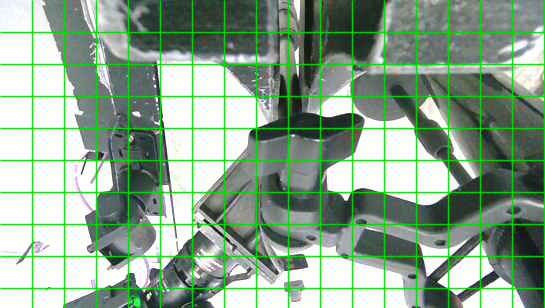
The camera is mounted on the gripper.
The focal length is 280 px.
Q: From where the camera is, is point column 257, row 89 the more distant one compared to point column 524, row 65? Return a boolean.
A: false
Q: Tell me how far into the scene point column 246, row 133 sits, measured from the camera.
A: 43.0 centimetres
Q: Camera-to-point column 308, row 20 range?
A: 9.1 centimetres
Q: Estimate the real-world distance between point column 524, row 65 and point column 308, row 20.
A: 43.3 centimetres
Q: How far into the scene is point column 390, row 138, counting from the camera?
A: 44.2 centimetres
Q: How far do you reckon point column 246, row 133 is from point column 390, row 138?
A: 22.9 centimetres
